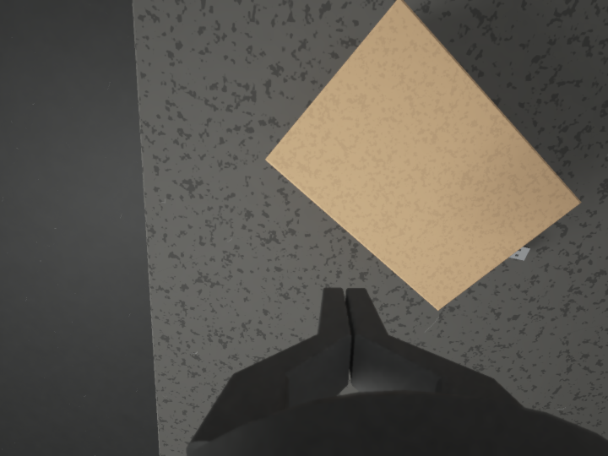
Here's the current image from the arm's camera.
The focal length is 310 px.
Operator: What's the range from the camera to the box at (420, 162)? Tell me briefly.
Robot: Approximately 122 mm.
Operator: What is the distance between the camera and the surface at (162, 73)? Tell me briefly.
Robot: 168 mm or so.
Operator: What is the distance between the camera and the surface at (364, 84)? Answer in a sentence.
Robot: I'd say 113 mm.
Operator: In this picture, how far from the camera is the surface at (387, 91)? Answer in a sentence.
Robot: It's roughly 113 mm from the lens.
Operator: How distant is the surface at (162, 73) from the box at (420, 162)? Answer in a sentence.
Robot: My estimate is 142 mm.
